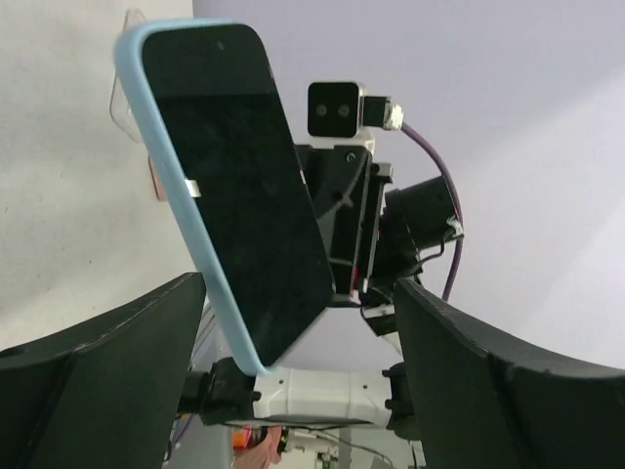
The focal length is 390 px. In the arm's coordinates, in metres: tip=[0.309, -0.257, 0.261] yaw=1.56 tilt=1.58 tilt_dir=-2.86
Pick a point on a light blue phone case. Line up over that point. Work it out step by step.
Light blue phone case: at (129, 46)
Where the gripper would land: (214, 284)
Gap right in the picture ~ -0.082 m
Gap up in the picture ~ 0.026 m
Picture right, in the arm's axes = (cos(yaw), sin(yaw)) = (cos(1.56), sin(1.56)) = (0.011, 1.000)
Picture up, in the arm's axes = (-sin(yaw), cos(yaw)) = (-1.000, 0.011)
Move = gap right * picture right + gap up * picture up = -0.082 * (0.011, 1.000) + 0.026 * (-1.000, 0.011) = (-0.027, -0.082) m
Target = tip + move = (0.309, -0.257) + (-0.027, -0.082) = (0.282, -0.339) m
Distance to move = sqrt((-0.027)**2 + (-0.082)**2) = 0.086 m
Lined up to begin with (within 0.02 m)? 0.086 >= 0.02, so no
